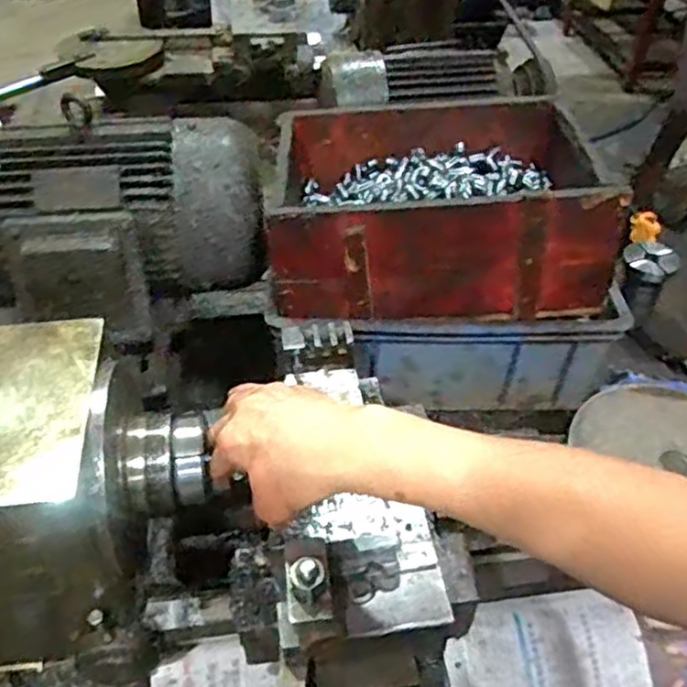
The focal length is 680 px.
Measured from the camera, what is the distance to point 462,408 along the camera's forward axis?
2.690 feet

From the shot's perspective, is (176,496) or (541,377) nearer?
(176,496)

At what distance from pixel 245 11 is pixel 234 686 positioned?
114.5cm

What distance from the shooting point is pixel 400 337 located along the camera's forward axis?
0.738 m

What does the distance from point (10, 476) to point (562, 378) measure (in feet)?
1.980

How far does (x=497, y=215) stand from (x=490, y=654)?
0.398 metres

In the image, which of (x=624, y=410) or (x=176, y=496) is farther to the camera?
(x=624, y=410)

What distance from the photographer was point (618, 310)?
759 millimetres

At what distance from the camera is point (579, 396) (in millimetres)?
836

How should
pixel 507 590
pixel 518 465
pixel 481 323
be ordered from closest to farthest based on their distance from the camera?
pixel 518 465
pixel 507 590
pixel 481 323

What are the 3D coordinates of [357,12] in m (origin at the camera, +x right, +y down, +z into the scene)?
(0.026, -0.603, 1.238)

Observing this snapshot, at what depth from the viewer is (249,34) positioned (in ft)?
3.860

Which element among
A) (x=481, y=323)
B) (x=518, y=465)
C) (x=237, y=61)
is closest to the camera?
(x=518, y=465)

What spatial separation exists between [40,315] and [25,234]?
0.079 m

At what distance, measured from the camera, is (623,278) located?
2.941 feet

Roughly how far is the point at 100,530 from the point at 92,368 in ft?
0.348

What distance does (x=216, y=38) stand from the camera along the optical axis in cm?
132.3

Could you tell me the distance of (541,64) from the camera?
1042 millimetres

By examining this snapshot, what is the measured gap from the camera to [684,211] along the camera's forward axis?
7.244ft

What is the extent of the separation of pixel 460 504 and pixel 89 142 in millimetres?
552

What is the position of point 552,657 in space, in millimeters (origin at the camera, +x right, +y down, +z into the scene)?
(182, 272, 590)

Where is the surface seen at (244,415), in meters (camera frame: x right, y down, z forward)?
(-0.061, 0.044, 0.420)

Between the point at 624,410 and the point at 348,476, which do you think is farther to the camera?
the point at 624,410
